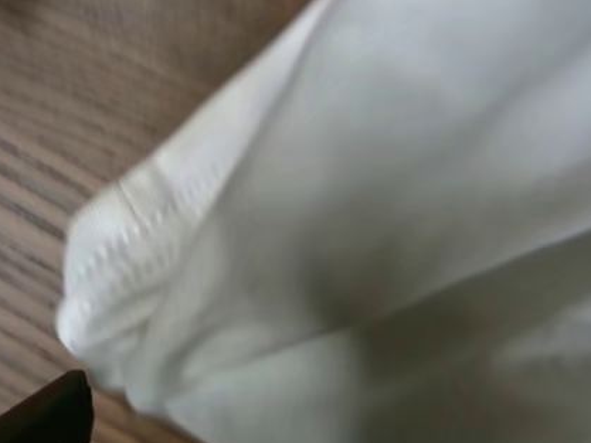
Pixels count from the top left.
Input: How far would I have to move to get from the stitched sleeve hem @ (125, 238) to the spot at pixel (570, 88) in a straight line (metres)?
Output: 0.089 metres
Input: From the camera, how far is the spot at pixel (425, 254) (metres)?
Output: 0.095 metres
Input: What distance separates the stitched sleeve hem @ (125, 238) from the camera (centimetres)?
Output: 9.4 centimetres
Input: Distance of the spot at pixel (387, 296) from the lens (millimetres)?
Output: 99 millimetres
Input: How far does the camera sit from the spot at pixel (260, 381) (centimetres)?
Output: 10.6 centimetres
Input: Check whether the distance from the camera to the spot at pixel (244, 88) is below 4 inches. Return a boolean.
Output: True
